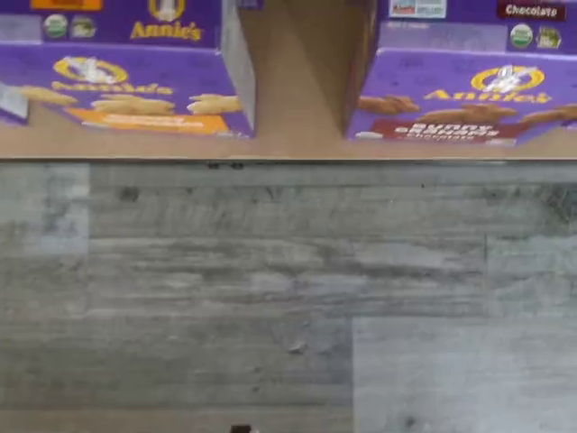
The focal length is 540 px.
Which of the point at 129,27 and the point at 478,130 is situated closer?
the point at 129,27

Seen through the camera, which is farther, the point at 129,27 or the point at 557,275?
the point at 557,275

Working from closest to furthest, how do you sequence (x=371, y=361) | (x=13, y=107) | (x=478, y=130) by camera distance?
1. (x=478, y=130)
2. (x=13, y=107)
3. (x=371, y=361)

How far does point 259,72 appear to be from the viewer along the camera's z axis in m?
0.446

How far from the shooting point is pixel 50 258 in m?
0.511

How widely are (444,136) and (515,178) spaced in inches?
5.76

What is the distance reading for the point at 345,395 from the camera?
50.4 centimetres

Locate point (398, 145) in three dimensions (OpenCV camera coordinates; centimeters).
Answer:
(8.3, -6.6, 44.3)

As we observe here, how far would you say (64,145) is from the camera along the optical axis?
44.6cm

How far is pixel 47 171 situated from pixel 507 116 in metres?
0.405

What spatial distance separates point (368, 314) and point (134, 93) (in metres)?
0.298

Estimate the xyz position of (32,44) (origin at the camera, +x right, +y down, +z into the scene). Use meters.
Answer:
(-0.120, -0.083, 0.250)

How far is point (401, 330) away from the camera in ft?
1.661

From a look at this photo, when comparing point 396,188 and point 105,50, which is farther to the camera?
point 396,188

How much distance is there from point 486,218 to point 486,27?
11.55 inches

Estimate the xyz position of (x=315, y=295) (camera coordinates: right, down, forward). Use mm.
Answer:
(18, 65, 508)

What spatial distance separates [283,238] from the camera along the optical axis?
51.1 centimetres

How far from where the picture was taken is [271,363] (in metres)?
0.506

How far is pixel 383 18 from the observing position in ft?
0.806

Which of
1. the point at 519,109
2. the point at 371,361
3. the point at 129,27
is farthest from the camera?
the point at 371,361

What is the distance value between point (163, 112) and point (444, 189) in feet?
0.915

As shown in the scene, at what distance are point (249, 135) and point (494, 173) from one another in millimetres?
238

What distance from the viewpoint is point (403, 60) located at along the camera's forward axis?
259 mm
